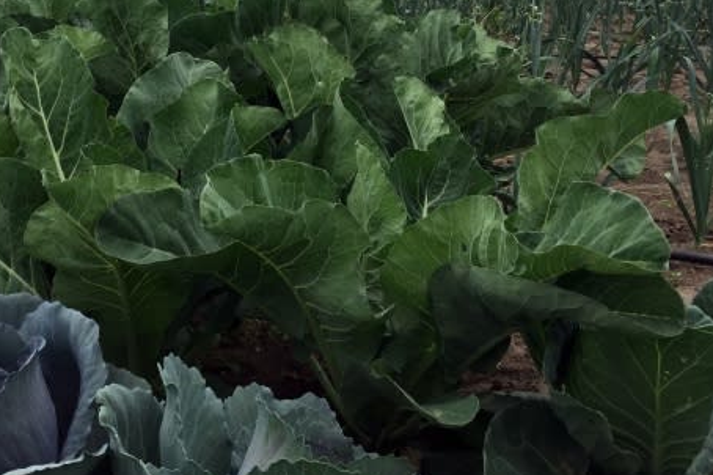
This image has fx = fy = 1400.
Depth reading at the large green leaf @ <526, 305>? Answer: Approx. 1.72 m
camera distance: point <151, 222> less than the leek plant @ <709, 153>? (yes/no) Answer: Yes
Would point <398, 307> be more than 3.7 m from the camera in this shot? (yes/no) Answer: No
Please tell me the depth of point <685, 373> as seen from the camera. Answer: Approx. 1.70 m
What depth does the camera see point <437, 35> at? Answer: Approx. 2.39 m
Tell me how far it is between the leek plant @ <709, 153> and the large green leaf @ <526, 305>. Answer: Approx. 1.78 m
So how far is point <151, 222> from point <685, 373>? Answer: Approx. 0.68 m
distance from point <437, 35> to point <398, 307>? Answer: Approx. 0.70 m
